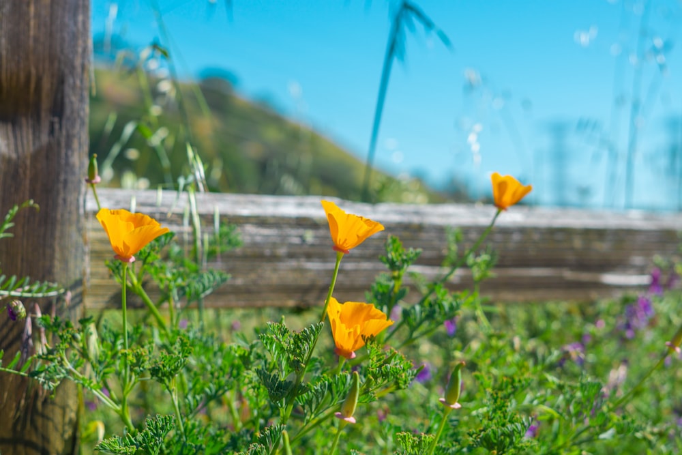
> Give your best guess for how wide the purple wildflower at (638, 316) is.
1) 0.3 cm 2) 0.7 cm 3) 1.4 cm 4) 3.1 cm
4) 3.1 cm
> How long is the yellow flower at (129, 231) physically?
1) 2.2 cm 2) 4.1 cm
2) 4.1 cm
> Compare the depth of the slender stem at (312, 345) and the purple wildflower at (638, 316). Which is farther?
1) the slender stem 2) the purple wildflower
2) the purple wildflower
